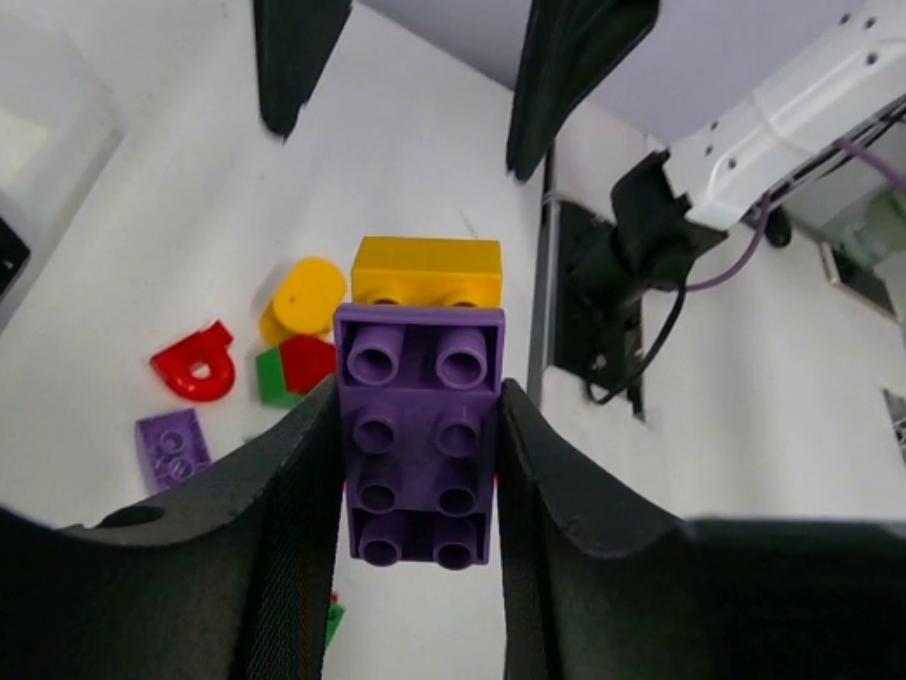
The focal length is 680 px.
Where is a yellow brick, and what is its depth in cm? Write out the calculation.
Location: (428, 270)
Edges: (352, 268), (502, 274)
Size in the image = √((502 − 352)² + (274 − 268)²) = 150 px
Actual size ≈ 3.1 cm
Depth = focal length × actual size ÷ size in the image = 680 × 3.1 ÷ 150 = 14.1 cm
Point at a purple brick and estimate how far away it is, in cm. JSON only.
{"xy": [419, 442], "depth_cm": 13.4}
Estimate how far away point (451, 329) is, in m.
0.13
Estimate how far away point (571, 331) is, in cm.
58.7
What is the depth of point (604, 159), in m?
0.75
